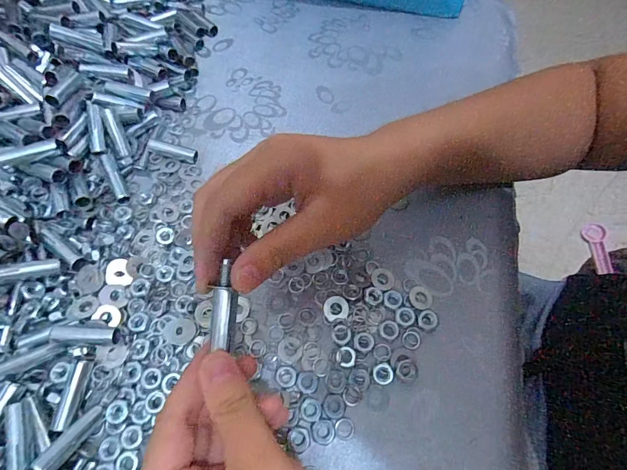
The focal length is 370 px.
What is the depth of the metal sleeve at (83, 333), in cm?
23.5
